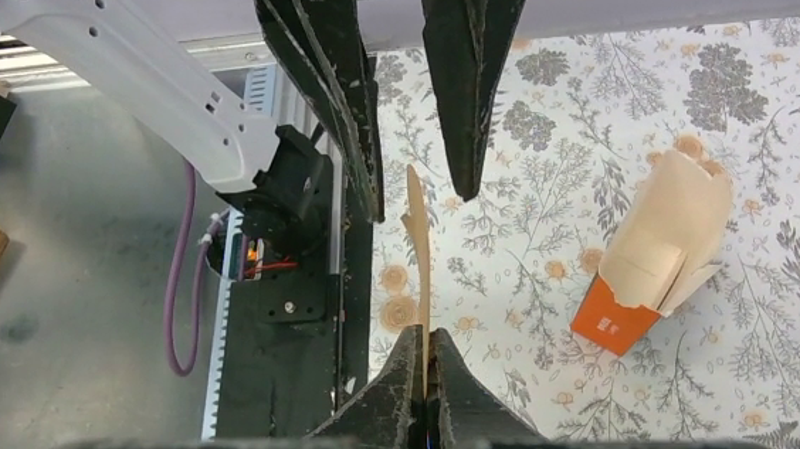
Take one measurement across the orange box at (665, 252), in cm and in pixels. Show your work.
True span ≈ 16.9 cm
Opposite edges: (611, 350), (709, 174)
Apparent span = √((709 − 611)² + (350 − 174)²) = 201 px
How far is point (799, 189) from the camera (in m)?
0.567
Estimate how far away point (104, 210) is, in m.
0.639
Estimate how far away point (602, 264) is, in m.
0.414
